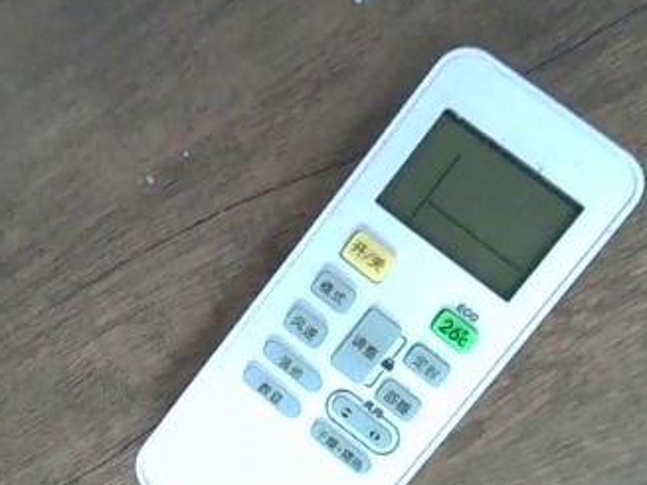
> Should a rope on the green button at <452, 329> be pulled leftwards to centre it in the frame?
yes
> Which is safer from a crop that removes the bottom part of the photo, the green button at <452, 329> or the greenish display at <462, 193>?
the greenish display
